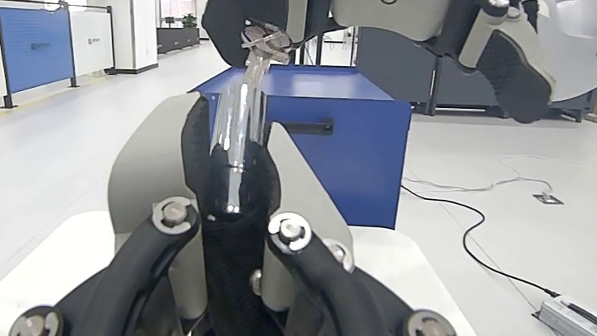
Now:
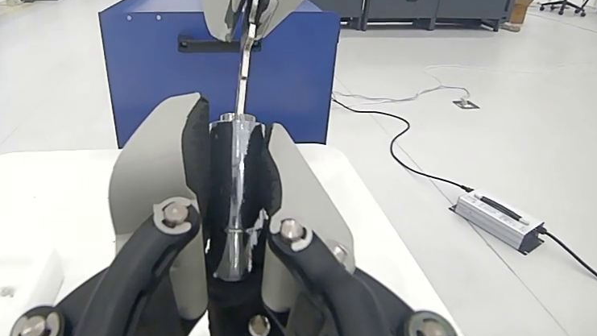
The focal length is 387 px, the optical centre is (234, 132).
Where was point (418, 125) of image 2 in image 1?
[494, 218]
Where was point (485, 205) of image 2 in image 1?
[573, 313]
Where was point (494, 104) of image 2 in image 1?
[579, 200]
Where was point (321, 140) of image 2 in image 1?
[390, 225]
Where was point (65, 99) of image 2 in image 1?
hidden
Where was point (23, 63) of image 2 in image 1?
[101, 128]
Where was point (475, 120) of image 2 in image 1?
[559, 216]
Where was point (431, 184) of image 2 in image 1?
[511, 284]
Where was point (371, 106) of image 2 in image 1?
[442, 194]
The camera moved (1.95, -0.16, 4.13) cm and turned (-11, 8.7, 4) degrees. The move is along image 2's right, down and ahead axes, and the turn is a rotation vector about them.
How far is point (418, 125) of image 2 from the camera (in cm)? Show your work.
Same point in image 1: (494, 218)
Lens distortion: too large to triangulate
Depth by eye ≈ 217.1 cm
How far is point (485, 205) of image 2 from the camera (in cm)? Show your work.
Same point in image 1: (573, 313)
Lens distortion: too large to triangulate
Depth by eye ≈ 139.1 cm
